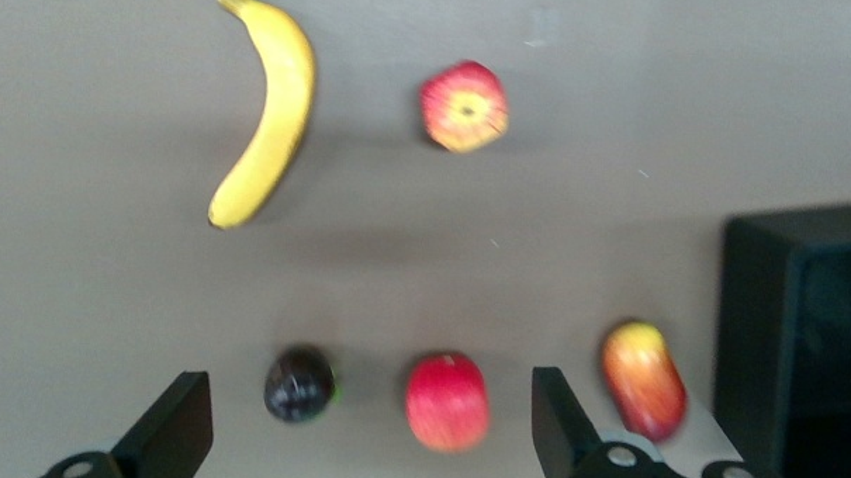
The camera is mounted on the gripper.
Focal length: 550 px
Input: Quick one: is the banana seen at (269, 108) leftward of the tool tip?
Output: Yep.
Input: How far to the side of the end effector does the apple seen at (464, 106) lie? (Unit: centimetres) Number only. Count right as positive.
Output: 5.0
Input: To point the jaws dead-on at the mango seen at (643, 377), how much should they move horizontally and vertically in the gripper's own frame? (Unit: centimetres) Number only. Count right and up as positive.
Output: 21.6, -14.2
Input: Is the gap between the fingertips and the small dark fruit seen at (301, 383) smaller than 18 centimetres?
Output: Nope.
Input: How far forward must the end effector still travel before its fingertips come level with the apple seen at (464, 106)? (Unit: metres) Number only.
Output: 0.244
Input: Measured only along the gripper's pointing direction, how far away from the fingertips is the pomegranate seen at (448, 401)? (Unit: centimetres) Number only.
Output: 28.0
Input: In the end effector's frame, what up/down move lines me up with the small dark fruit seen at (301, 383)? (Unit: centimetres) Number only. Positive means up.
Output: -13.8
